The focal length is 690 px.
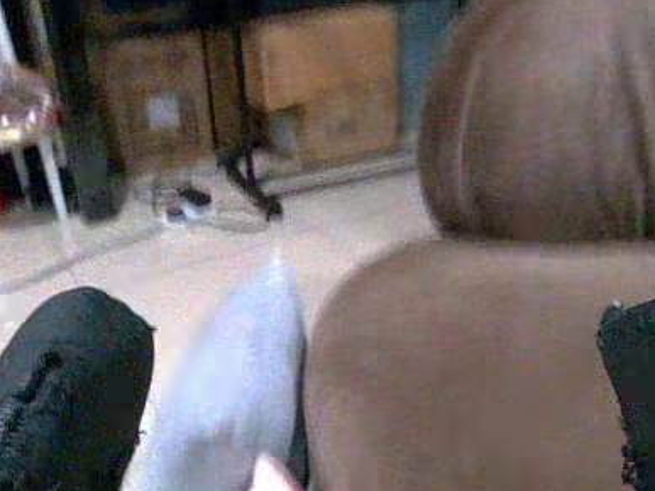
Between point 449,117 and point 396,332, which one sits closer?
point 396,332

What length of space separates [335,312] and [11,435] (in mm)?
561

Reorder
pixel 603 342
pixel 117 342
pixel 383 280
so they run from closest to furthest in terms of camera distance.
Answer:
pixel 117 342
pixel 603 342
pixel 383 280

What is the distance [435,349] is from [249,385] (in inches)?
5.58

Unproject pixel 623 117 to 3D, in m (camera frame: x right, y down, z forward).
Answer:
(0.292, -0.125, 0.679)

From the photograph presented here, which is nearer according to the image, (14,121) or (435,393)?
(435,393)

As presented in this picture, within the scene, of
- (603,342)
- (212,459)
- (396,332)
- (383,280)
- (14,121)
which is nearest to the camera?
(603,342)

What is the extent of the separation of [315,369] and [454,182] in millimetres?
265

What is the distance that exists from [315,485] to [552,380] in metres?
0.179

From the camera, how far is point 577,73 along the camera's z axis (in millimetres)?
673

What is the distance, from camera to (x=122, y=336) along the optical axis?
3.61 inches

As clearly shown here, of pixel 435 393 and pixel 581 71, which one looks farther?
pixel 581 71

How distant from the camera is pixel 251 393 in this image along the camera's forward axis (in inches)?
19.88

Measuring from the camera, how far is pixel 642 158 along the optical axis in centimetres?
68.8

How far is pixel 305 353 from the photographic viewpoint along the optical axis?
23.66 inches

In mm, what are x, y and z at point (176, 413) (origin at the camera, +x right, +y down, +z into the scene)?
(-109, 123, 497)

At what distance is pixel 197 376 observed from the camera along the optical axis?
1.715 ft

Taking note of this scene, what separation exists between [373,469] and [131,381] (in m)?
0.372

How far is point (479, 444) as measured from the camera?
1.395ft

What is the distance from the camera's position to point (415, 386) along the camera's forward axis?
1.593 feet

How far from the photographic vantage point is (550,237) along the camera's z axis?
711mm

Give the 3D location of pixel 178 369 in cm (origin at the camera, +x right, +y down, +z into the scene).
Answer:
(-11.9, 10.0, 55.2)

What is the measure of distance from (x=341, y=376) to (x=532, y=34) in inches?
15.24
